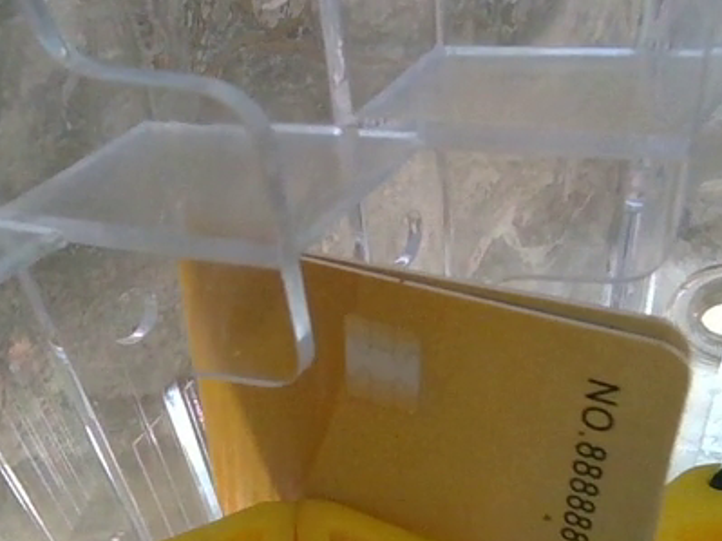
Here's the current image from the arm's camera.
is the spot at pixel <57, 295> behind the spot at pixel <285, 38> depth-wise
Answer yes or no.
No
Can you tell me which is farther away, the spot at pixel <161, 368> or the spot at pixel <0, 355>?
The spot at pixel <161, 368>
depth of the spot at pixel <379, 397>
[centimetres]
7.8 centimetres
Can you tell how far the spot at pixel <319, 417> is from the camera? [centimetres]
8.3 centimetres
Give me the range from the camera to the spot at pixel <522, 534>. [centimetres]
7.2 centimetres
Please compute the straight-line distance between the spot at pixel <0, 355> and the spot at pixel <319, 417>. [centimetres]
4.5 centimetres
